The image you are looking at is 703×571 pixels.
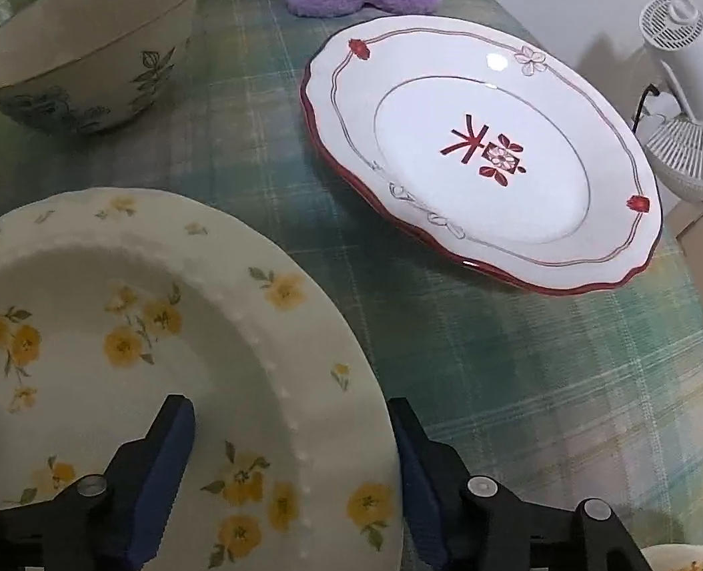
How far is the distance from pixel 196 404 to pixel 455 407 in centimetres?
8.7

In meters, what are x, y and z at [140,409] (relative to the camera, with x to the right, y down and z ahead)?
(-0.067, 0.041, 0.116)

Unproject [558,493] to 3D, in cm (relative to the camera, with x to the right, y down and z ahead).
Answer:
(8.0, 7.5, 12.5)

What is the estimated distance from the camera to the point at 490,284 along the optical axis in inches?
6.31

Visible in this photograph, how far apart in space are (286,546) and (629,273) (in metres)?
0.15

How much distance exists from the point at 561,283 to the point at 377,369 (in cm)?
7.0

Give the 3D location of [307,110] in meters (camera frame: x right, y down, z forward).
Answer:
(-0.015, -0.068, 0.149)

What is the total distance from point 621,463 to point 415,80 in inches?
8.22

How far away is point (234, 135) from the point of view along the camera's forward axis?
7.26 inches

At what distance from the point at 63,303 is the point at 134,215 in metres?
0.04

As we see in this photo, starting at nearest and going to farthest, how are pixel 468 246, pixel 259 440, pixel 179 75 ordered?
1. pixel 259 440
2. pixel 468 246
3. pixel 179 75

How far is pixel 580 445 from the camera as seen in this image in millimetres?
134

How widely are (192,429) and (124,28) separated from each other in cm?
21.3

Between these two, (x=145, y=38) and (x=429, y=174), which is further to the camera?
(x=429, y=174)

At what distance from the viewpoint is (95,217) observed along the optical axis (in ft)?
0.39

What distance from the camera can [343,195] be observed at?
17.2 cm

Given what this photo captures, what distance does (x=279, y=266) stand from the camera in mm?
117

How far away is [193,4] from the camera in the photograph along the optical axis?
0.461 feet

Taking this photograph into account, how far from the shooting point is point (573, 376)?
0.15 meters

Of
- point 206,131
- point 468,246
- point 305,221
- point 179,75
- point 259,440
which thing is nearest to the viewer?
point 259,440

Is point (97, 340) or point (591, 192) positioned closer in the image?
point (97, 340)

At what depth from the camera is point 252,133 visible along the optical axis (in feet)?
0.61
